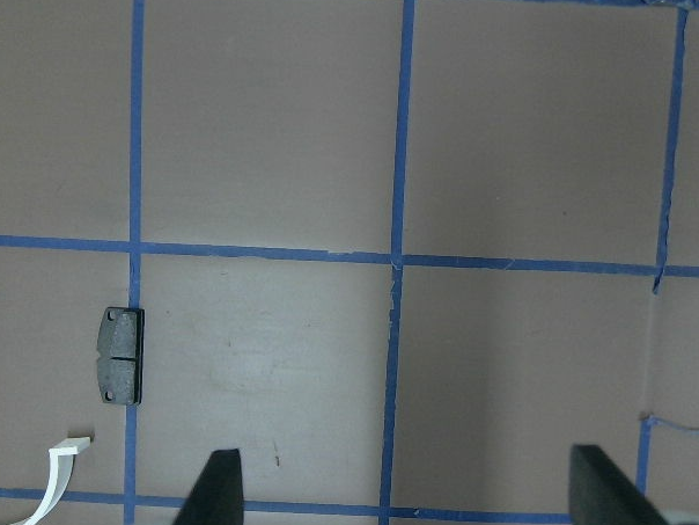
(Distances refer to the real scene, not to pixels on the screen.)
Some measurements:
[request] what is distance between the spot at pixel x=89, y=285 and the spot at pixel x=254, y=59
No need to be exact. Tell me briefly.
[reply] Somewhere around 255 mm.
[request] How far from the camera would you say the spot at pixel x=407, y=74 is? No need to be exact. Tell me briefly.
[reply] About 483 mm from the camera.
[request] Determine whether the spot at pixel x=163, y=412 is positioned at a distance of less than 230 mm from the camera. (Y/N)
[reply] N
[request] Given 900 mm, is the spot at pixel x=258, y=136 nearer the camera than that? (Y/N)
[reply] Y
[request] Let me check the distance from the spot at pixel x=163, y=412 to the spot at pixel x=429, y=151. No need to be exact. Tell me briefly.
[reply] About 345 mm, straight-line.
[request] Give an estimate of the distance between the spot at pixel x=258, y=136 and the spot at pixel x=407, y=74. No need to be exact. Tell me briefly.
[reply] About 145 mm, straight-line.
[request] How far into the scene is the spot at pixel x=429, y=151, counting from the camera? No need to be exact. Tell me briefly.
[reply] Estimated at 486 mm.
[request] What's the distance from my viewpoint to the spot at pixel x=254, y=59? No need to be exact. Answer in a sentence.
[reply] It's about 485 mm away.
